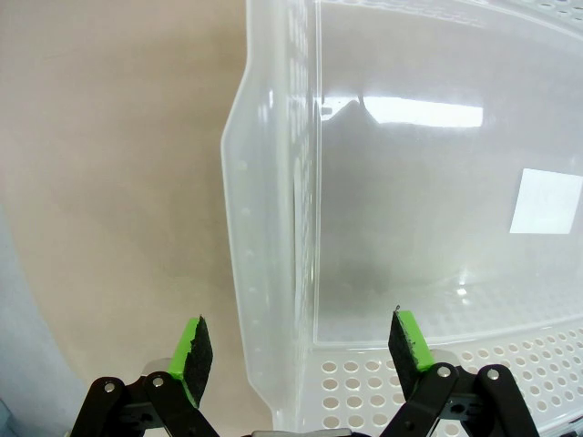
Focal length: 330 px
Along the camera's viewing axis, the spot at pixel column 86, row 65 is 12.4 centimetres out.
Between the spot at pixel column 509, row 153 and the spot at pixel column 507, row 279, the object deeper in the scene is the spot at pixel column 507, row 279.
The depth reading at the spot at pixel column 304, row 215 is 14.4 centimetres.
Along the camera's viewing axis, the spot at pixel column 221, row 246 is 16.1 centimetres out.
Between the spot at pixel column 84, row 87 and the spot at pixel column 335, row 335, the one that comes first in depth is the spot at pixel column 84, row 87.
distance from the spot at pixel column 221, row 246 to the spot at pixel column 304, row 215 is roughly 4.6 centimetres
